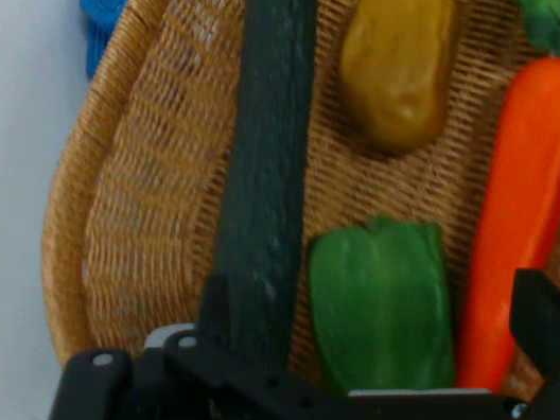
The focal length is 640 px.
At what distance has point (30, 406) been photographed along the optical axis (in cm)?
49.9

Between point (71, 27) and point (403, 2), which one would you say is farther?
point (71, 27)

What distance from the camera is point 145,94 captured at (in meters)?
0.358

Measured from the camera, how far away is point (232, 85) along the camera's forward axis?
1.266 ft

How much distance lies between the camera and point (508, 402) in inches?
4.64

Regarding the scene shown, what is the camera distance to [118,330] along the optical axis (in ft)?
1.128

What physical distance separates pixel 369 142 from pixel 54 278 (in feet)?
0.577

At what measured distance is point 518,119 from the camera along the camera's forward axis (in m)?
0.306

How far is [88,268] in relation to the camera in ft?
1.122

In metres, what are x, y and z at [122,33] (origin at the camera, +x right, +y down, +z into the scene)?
(-0.082, -0.093, 0.337)

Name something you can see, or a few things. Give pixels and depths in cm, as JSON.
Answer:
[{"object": "cucumber", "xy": [269, 155], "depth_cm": 28.2}, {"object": "basket", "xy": [137, 229], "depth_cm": 36.6}, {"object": "carrot", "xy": [529, 188], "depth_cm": 30.2}, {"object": "yellow-brown vegetable", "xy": [397, 53], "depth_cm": 31.7}]

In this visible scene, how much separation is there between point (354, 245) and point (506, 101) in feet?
0.329

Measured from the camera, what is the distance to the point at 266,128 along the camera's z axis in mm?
285

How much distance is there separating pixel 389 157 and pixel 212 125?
0.351ft

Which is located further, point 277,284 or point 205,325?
point 277,284

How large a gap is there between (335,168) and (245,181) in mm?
97

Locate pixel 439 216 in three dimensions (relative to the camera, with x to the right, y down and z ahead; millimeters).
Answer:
(84, 4, 343)

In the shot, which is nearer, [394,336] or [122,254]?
[394,336]
